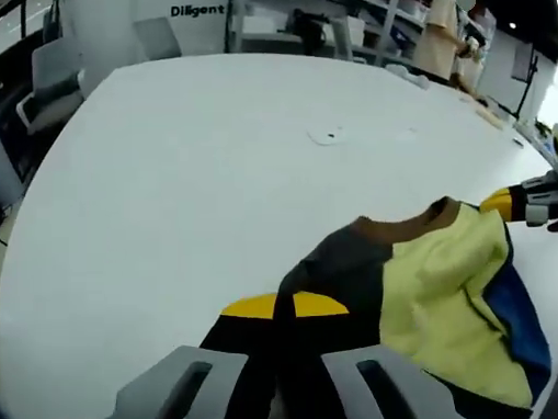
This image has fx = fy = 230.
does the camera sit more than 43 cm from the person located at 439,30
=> yes
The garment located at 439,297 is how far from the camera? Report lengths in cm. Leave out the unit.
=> 15.5
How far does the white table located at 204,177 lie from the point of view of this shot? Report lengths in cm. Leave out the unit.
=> 24.8
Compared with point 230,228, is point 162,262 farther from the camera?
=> no
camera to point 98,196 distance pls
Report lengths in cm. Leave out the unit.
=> 20.7
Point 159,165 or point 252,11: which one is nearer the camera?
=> point 159,165
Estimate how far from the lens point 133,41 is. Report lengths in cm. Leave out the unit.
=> 127.6
